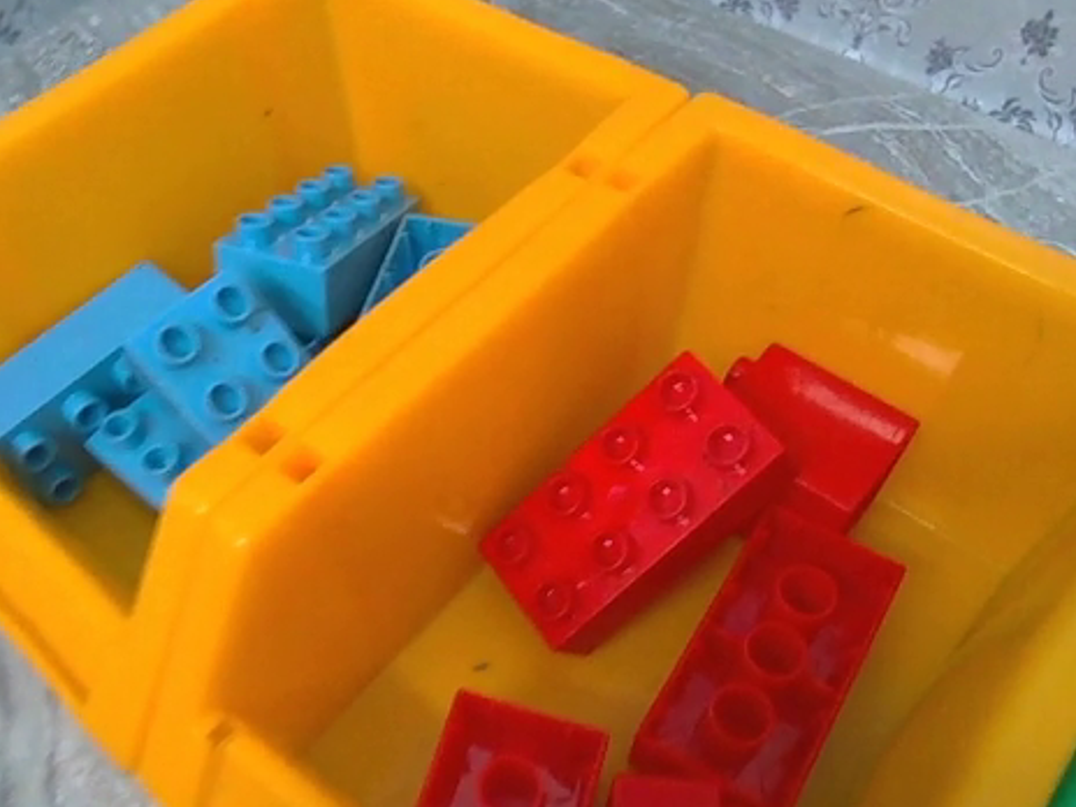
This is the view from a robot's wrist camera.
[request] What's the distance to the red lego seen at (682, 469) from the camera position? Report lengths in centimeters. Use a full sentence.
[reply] The red lego seen at (682, 469) appears at a camera distance of 18.8 centimeters.
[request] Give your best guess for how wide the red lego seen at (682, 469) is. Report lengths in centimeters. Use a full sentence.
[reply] To fit around the red lego seen at (682, 469), the fingers should spread 3.5 centimeters.
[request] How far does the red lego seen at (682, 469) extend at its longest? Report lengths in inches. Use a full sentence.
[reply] The true length of the red lego seen at (682, 469), not its pixel size, is 2.4 inches.
